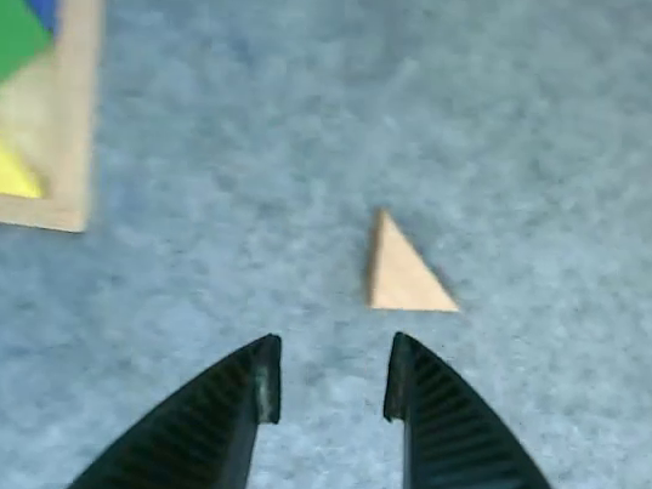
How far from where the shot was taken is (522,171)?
19.1 cm

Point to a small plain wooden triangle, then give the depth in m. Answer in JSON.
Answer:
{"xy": [403, 269], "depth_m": 0.190}

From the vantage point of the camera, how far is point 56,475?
214 millimetres

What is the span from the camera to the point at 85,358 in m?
0.199

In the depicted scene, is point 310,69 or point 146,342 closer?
point 310,69

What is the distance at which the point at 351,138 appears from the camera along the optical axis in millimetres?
184

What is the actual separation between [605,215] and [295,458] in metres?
0.150

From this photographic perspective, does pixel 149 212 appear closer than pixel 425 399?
No

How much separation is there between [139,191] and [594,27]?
158mm

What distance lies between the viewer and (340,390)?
213 mm

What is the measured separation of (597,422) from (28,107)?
0.240 metres

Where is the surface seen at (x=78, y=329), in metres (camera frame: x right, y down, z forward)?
(-0.089, 0.030, 0.196)

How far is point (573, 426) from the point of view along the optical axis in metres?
0.226

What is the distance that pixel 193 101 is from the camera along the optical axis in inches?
6.93

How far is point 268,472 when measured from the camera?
221 mm

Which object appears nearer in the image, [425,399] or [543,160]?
[425,399]

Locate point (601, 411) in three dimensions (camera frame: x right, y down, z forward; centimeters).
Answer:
(11.3, 6.9, 22.5)

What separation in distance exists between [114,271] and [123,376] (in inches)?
1.63
